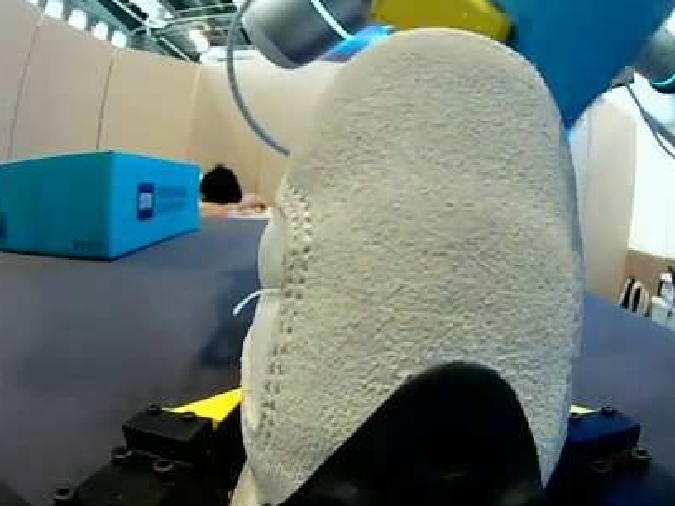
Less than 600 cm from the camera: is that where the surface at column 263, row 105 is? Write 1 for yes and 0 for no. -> 1
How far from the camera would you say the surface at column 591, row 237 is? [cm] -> It's about 214.9 cm away.
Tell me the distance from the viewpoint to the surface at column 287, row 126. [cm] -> 238.5 cm, roughly.
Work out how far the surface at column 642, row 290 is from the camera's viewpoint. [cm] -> 190.7 cm or so.
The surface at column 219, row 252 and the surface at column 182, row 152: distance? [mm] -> Straight line: 2506 mm.
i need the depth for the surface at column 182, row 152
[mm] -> Depth: 2599 mm.
